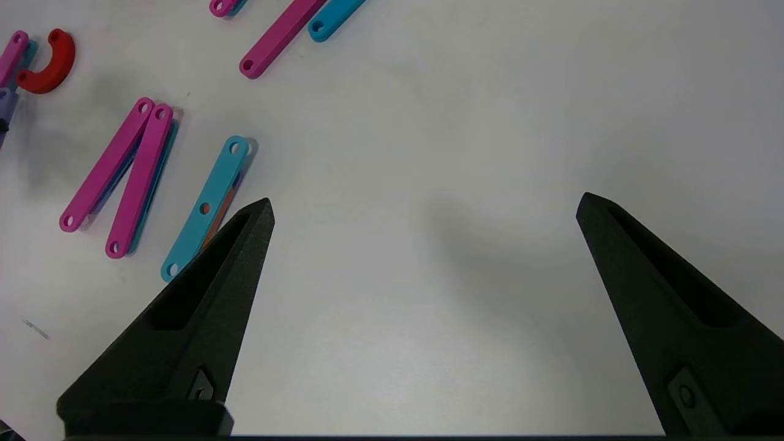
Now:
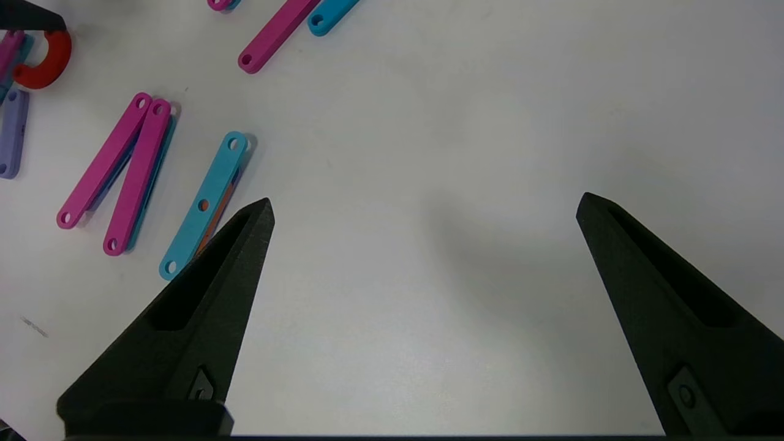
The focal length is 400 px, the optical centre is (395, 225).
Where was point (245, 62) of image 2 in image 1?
[246, 68]
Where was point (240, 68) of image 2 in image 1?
[241, 73]
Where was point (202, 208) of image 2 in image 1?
[203, 211]
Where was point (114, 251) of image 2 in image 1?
[116, 254]
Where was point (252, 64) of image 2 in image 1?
[253, 69]
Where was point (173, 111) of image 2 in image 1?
[175, 116]
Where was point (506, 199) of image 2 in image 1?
[504, 201]
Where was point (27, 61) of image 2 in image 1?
[31, 67]
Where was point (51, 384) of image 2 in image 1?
[50, 386]
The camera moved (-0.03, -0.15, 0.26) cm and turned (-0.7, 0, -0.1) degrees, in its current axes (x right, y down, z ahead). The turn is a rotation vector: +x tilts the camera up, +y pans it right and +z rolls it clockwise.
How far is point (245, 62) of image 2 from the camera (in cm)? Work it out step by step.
Match in image 1: (246, 68)
Lens distortion: small
Corrected for the turn = (246, 68) rotated by (0.7, 0, 0.1) degrees = (246, 62)
Shift in x = 246 - 245 = 1 px, too small to triangulate
Depth: about 31.2 cm
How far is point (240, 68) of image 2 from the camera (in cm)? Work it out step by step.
Match in image 1: (241, 73)
Lens distortion: small
Corrected for the turn = (241, 73) rotated by (0.7, 0, 0.1) degrees = (241, 67)
Shift in x = 241 - 240 = 1 px, too small to triangulate
Depth: about 31.8 cm
